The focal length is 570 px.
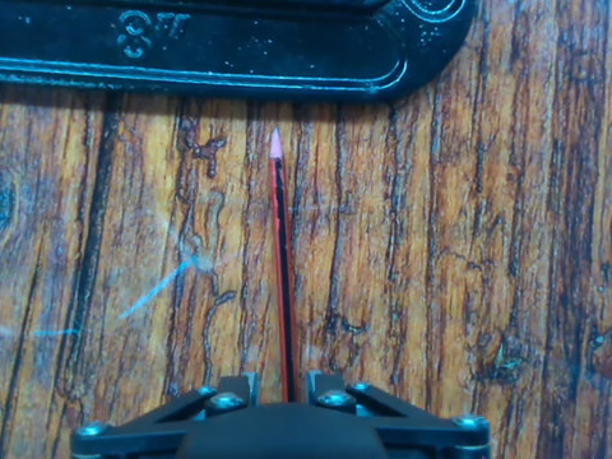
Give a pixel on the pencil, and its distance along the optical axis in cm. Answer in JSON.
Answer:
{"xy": [282, 267], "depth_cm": 26.8}

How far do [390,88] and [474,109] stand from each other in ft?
0.14

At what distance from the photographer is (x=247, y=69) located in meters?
0.25

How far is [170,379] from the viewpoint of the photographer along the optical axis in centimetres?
26.7

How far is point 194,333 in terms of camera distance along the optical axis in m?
0.27

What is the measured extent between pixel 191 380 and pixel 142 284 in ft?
0.16

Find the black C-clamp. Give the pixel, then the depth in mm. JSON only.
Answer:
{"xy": [174, 58], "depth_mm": 252}

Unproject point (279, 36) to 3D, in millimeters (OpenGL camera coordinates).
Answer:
(-12, 85, -254)

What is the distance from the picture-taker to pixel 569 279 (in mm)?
276

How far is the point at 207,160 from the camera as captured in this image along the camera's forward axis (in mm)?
266

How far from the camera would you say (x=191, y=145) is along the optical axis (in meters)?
0.27

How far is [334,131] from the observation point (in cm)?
26.9

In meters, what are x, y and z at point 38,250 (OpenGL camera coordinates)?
(-0.123, -0.010, -0.262)

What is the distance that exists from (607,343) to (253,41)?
21.6 centimetres

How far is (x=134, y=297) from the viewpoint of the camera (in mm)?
265

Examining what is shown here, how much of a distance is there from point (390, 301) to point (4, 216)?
18.2 centimetres
